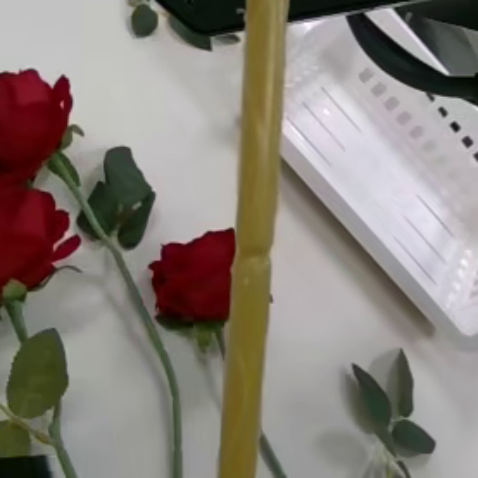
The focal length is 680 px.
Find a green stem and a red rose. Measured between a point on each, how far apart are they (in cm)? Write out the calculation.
Green stem: at (54, 164), depth ≈ 47.3 cm
Red rose: at (6, 130), depth ≈ 43.5 cm
Difference in the image plane ≈ 3.0 cm
Depth difference = 47.3 - 43.5 = 3.8 cm
Distance = √(difference in the image plane² + depth difference²) = √(3.0² + 3.8²) = 4.8 cm
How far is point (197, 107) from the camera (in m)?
0.664
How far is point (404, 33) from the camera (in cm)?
85.3
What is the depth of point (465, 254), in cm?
82.7
